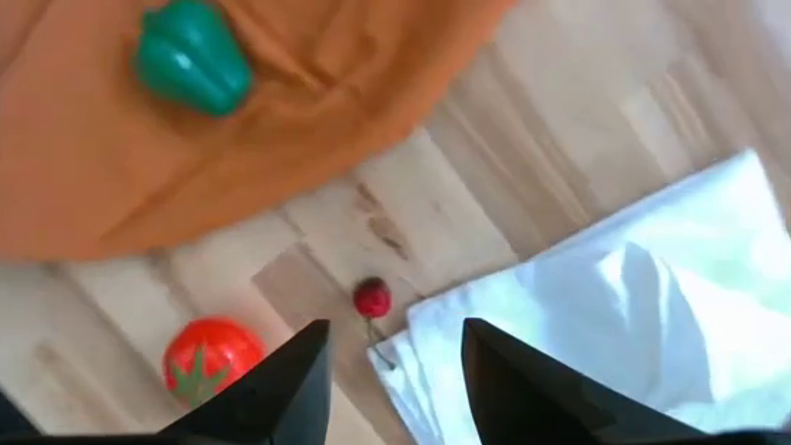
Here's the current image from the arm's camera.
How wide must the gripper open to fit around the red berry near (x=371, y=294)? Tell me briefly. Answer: Looks like 21 mm.
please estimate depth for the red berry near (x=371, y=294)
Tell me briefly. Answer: Approximately 265 mm.
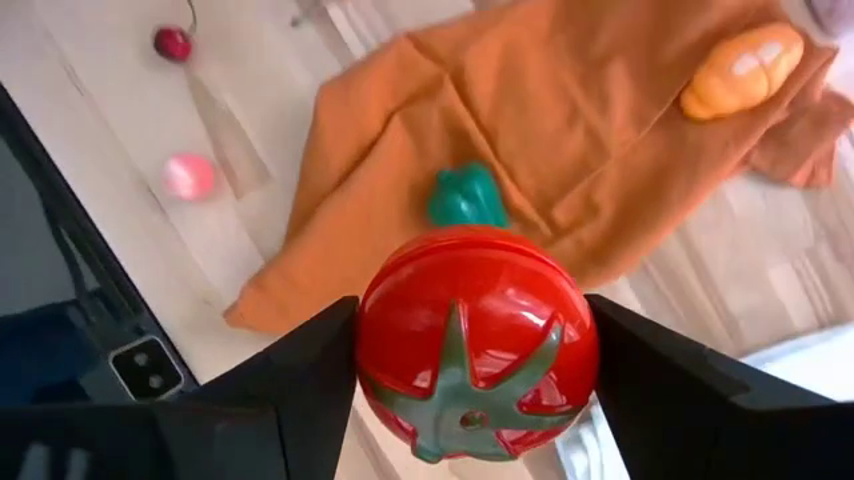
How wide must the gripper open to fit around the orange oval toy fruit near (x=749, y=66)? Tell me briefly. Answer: Looks like 42 mm.
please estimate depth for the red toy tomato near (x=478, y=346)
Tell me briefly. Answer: Approximately 81 mm.
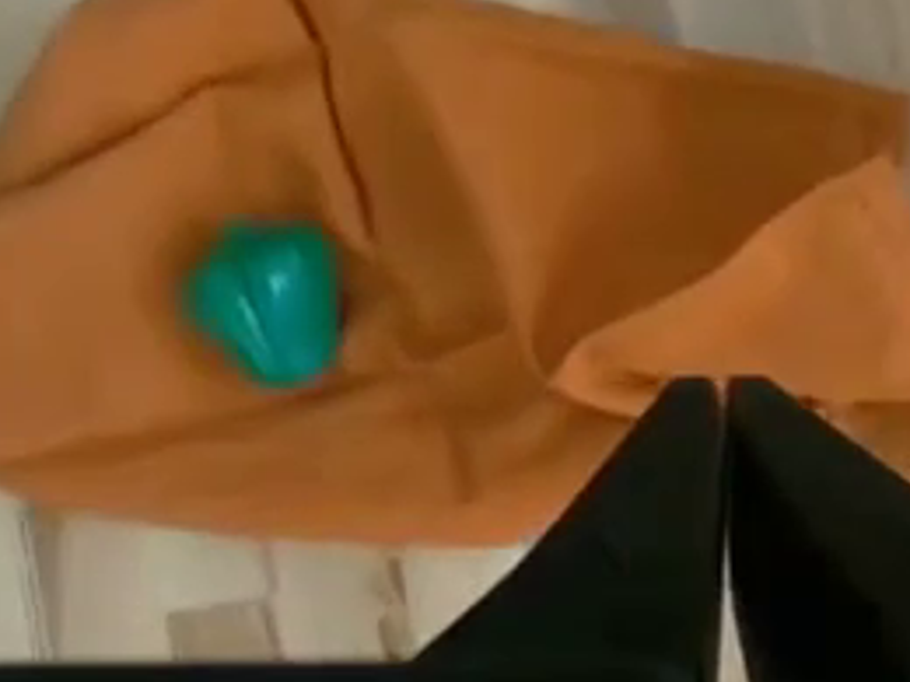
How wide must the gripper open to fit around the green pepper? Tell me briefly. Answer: Looks like 49 mm.
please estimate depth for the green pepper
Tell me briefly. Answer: Approximately 366 mm.
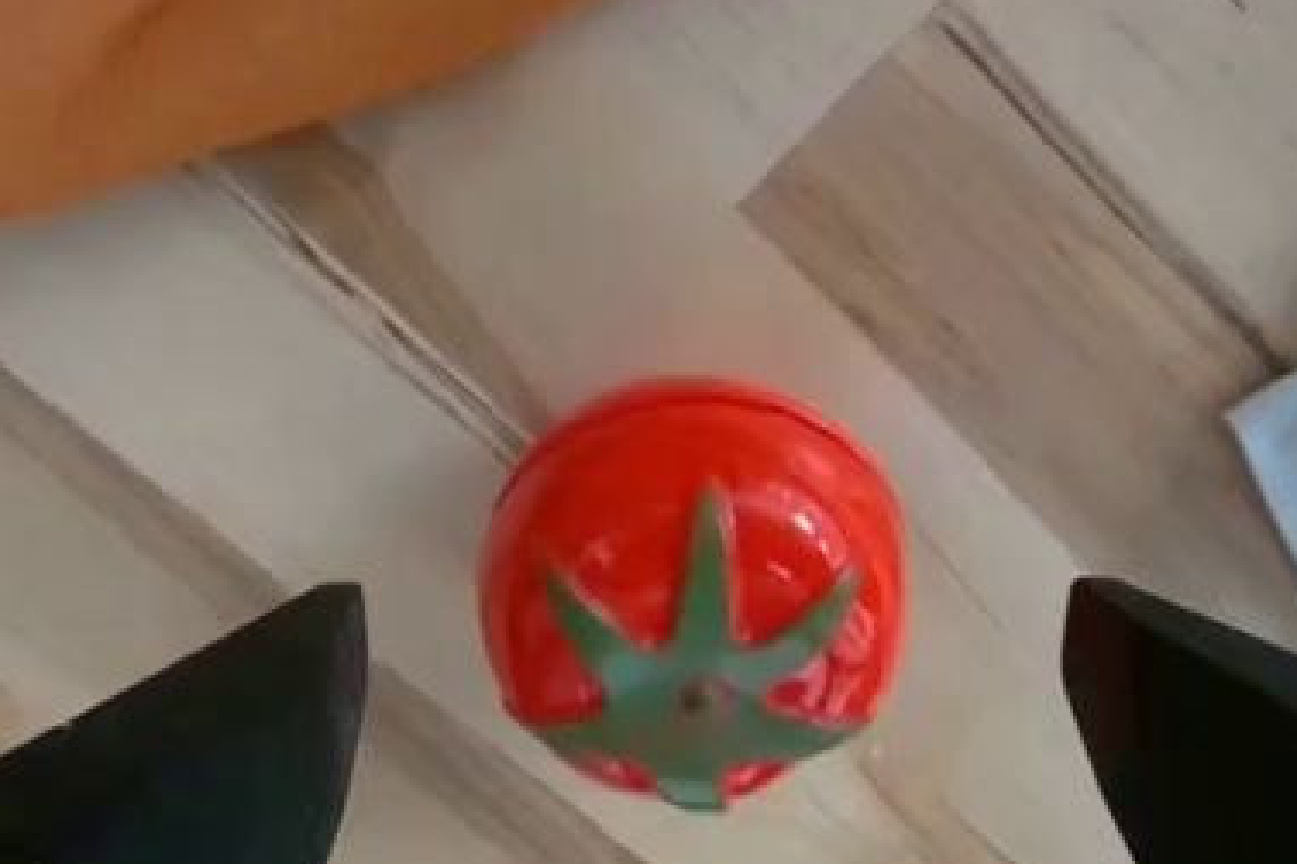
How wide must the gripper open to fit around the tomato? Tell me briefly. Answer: Looks like 49 mm.
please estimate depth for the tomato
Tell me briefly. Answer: Approximately 121 mm.
